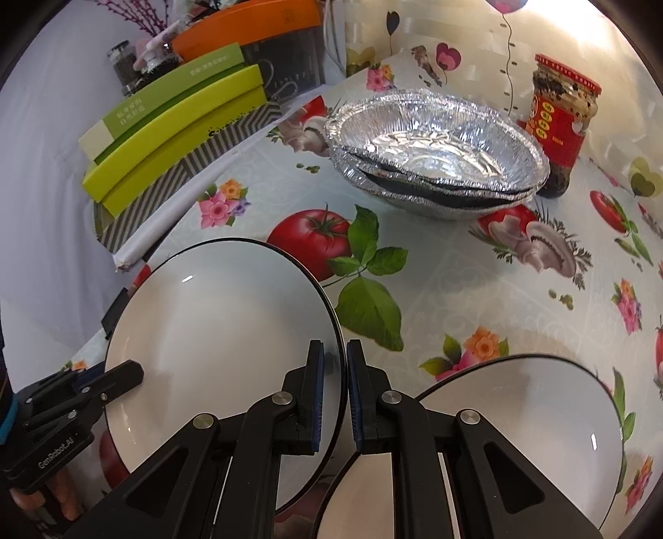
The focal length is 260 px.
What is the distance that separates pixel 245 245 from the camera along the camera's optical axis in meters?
0.15

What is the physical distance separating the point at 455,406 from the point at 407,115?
10.20 inches

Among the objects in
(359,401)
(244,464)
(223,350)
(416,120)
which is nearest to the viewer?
(244,464)

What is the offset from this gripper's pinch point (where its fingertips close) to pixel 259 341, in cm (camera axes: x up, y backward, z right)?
(0.0, -2.0, -4.5)

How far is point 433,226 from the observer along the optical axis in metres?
0.17

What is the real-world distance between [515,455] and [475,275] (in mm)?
124

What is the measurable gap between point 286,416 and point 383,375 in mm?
41

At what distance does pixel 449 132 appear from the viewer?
213 mm

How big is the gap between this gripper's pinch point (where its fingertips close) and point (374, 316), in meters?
0.04

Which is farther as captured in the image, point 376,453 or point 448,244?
point 448,244

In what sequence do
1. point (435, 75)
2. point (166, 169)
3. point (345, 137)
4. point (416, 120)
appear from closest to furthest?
1. point (345, 137)
2. point (416, 120)
3. point (166, 169)
4. point (435, 75)

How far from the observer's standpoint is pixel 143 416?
0.13m

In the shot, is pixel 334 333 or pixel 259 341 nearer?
pixel 334 333

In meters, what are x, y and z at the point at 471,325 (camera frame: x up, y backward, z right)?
(-0.026, -0.133, 0.083)

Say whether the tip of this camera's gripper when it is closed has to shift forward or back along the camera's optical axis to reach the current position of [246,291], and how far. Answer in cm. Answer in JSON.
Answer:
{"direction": "forward", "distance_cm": 2.9}

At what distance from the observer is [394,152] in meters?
0.21

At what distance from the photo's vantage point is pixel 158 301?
6.27 inches

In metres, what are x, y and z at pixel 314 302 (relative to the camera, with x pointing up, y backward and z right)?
(-0.011, -0.132, -0.008)

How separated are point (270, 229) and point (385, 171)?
0.11 metres

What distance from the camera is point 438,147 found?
213mm

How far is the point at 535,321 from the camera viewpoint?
124mm

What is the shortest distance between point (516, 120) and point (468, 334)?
0.36 m

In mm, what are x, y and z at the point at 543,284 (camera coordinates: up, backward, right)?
(-2, -134, 151)

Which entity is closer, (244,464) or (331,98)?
(244,464)

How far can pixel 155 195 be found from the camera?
256 millimetres

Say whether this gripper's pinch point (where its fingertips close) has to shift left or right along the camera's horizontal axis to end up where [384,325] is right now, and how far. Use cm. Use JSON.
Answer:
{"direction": "right", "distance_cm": 3.0}

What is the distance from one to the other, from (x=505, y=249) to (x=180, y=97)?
38.3cm
